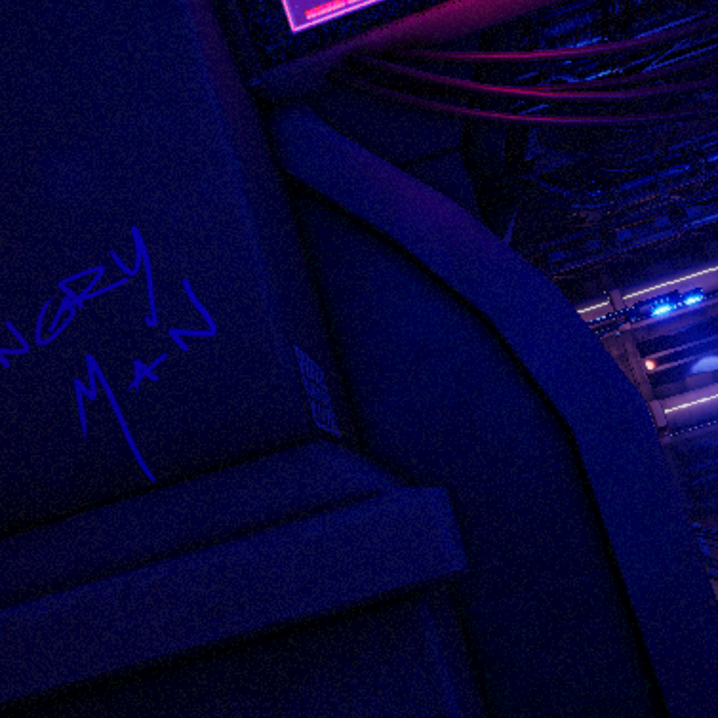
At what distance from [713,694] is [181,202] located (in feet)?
20.0

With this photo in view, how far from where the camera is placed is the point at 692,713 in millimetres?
5104

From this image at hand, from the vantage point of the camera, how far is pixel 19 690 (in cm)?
322

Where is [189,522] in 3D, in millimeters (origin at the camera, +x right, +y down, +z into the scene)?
(-1036, 1021, 3692)

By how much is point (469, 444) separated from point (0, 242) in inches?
174

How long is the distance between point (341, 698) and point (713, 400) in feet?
77.4

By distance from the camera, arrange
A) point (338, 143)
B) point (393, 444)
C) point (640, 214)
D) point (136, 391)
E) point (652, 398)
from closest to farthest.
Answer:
point (136, 391)
point (393, 444)
point (338, 143)
point (640, 214)
point (652, 398)

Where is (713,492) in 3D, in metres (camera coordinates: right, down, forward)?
(13.95, 5.31, 23.02)

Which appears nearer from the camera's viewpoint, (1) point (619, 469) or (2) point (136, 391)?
(2) point (136, 391)

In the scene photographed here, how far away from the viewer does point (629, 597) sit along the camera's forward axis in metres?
5.40

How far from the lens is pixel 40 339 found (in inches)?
174

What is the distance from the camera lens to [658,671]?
5.22 meters

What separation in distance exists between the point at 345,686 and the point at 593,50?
620 centimetres

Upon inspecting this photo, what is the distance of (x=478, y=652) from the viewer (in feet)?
19.0

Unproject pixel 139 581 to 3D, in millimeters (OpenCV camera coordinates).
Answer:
(-1188, 1225, 3246)

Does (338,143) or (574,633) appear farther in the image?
(338,143)

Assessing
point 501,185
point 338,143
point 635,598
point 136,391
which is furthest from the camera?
point 501,185

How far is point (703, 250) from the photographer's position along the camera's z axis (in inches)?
973

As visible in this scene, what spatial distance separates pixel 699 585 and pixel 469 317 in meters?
3.45

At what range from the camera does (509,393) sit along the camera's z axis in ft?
20.6

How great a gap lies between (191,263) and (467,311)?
317 cm

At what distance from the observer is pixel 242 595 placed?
10.3 ft
